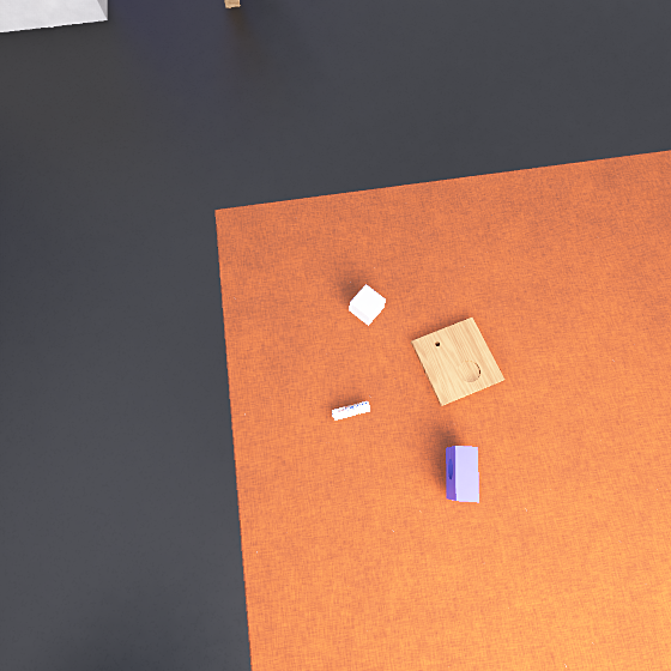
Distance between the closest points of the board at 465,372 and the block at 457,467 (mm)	55
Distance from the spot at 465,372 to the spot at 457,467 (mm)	140
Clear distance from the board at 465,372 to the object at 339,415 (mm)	90
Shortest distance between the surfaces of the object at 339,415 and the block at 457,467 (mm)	111
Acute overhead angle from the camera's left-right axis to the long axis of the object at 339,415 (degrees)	15
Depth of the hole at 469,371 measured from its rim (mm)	4
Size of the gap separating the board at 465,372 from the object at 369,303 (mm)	62
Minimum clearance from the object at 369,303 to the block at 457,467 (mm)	198
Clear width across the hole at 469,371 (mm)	31
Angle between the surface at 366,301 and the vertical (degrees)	90
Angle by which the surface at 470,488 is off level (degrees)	0
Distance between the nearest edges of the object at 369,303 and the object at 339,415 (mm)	110
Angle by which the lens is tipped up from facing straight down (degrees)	17
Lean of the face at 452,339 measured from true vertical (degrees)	90
